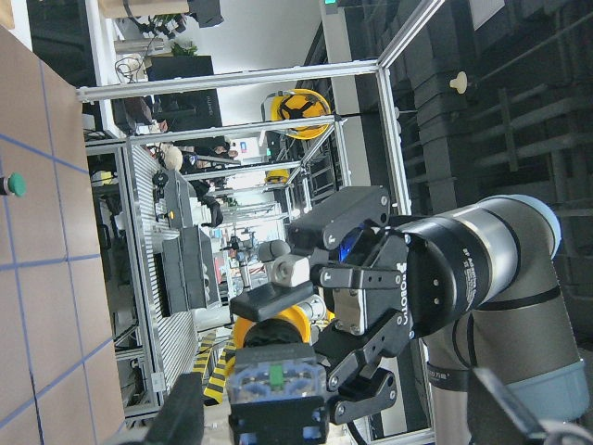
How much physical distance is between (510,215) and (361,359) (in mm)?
154

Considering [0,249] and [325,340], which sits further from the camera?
[0,249]

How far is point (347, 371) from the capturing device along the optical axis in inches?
9.21

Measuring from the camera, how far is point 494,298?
0.33 m

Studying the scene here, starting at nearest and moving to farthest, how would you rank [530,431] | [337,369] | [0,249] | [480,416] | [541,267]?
[530,431]
[480,416]
[337,369]
[541,267]
[0,249]

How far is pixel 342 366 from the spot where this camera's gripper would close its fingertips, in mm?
73

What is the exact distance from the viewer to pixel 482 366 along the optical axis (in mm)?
362

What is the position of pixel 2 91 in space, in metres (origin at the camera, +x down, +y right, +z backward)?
(-0.183, -0.419, -0.599)

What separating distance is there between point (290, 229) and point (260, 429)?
4.12 inches

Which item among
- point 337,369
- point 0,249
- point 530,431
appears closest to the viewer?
point 530,431

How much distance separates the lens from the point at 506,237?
0.983ft

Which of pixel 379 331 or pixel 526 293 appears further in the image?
pixel 526 293

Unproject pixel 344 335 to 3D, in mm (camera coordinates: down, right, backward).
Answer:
(65, 25, -247)

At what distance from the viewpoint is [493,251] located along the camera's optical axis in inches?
11.56

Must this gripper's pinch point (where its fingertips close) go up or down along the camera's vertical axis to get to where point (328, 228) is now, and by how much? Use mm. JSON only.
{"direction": "up", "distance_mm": 55}

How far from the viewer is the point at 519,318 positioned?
0.34m

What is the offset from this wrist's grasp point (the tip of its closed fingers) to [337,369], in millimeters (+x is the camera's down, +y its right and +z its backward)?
(20, 8, -68)

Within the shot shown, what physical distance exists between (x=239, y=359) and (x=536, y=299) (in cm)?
24.9

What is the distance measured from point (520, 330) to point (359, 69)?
30.85 inches

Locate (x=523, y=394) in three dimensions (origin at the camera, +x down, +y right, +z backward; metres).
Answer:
(0.146, 0.187, -0.360)

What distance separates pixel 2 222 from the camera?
0.55 metres

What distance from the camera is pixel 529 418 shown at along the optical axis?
111mm

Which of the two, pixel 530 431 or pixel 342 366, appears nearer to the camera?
pixel 530 431

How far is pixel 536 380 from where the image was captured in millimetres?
354

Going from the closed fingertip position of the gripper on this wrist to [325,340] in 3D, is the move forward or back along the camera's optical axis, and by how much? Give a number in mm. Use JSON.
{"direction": "forward", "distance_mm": 85}

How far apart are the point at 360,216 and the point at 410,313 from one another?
7.4cm

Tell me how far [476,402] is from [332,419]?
11.2 centimetres
